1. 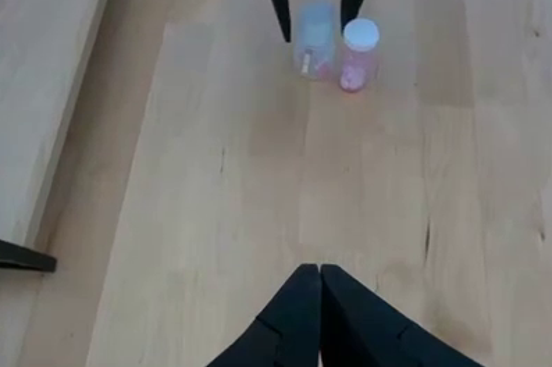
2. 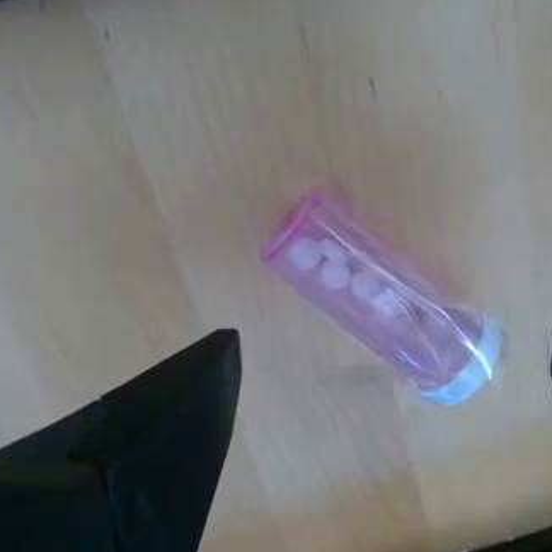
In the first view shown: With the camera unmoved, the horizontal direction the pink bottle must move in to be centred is left.
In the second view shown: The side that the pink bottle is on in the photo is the right.
